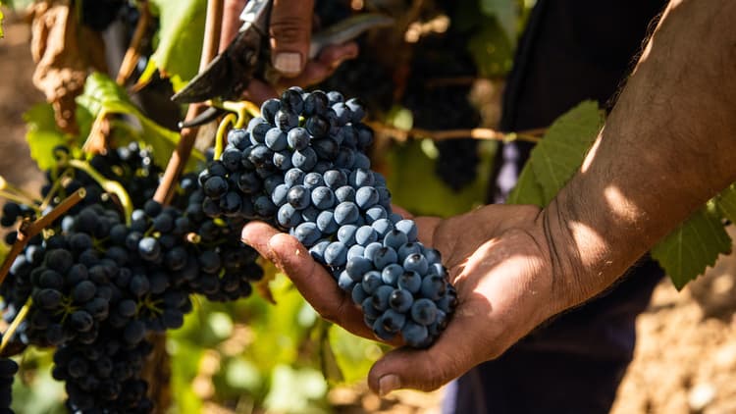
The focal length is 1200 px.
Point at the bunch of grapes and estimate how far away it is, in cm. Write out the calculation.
Position in the image: (333, 209)
Edges: (252, 119), (441, 331)
Apparent span = √((441 - 252)² + (331 - 119)²) = 284 px
Real span ≈ 16.0 cm
Distance from the camera = focal length × real span / apparent span = 1200 × 16.0 / 284 = 67.6 cm
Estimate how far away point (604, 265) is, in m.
0.701
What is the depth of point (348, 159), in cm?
69.8
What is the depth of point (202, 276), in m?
0.774
